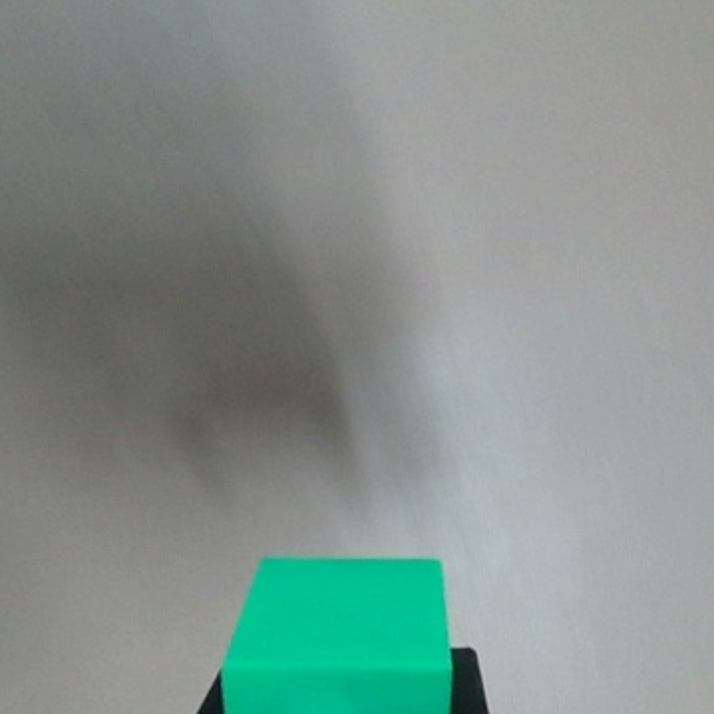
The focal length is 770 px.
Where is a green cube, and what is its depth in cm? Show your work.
Pixel: (337, 699)
Edges: (223, 700), (450, 700)
Size in the image = 450 - 223 = 227 px
True size ~ 3.5 cm
Distance = focal length * true size / size in the image = 770 * 3.5 / 227 = 11.9 cm
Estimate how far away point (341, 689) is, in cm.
12.0
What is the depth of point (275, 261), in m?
0.24
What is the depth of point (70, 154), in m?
0.24
